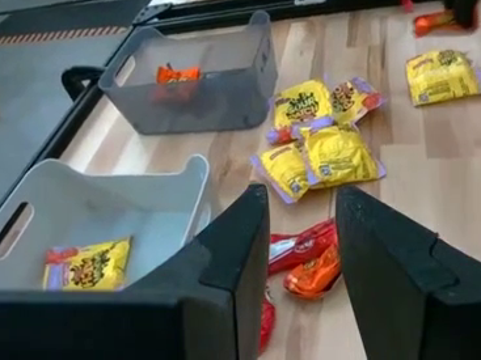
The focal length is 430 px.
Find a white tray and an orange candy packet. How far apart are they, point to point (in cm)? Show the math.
White tray: at (70, 208), depth ≈ 43.6 cm
Orange candy packet: at (311, 279), depth ≈ 32.6 cm
Gap across the image ≈ 23.9 cm
Depth gap = 43.6 − 32.6 = 11.0 cm
Total distance = √(gap across the image² + depth gap²) = √(23.9² + 11.0²) = 26.3 cm
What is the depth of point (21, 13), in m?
3.597
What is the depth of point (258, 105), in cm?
48.5
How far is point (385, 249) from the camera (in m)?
0.073
